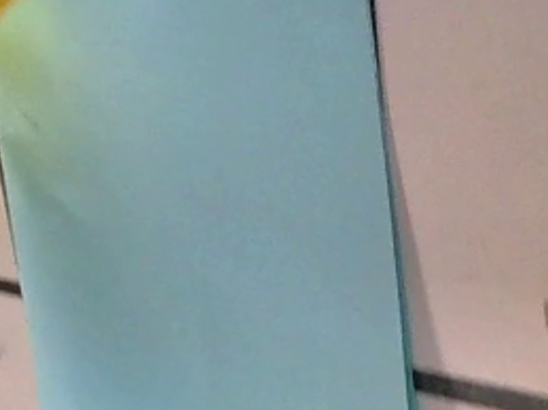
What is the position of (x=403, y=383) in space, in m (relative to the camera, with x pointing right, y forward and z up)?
(0.019, 0.123, -0.027)

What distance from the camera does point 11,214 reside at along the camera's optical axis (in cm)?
18.7

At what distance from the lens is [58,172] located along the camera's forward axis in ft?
0.560

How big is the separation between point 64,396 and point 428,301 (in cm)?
10.5

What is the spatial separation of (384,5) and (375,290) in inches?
1.60

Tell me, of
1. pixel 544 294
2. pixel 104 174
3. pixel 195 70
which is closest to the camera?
pixel 544 294

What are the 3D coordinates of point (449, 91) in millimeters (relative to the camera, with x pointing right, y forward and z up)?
(22, 108, 14)

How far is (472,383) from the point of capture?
4.53 inches

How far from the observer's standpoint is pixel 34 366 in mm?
197

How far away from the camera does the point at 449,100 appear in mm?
108

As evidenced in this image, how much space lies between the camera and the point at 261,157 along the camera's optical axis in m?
0.132

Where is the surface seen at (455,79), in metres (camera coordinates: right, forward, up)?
(0.023, 0.107, 0.016)

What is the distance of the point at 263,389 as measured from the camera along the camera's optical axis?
0.145m

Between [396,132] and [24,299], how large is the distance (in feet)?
0.366

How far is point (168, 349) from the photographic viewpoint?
160 millimetres

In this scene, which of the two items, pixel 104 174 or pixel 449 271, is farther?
pixel 104 174

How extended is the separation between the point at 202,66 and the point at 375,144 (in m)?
0.035

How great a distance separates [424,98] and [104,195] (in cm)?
7.5

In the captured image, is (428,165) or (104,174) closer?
(428,165)

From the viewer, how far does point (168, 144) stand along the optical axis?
0.146 metres

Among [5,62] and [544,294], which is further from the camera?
[5,62]

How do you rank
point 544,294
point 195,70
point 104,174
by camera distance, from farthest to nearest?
point 104,174 → point 195,70 → point 544,294
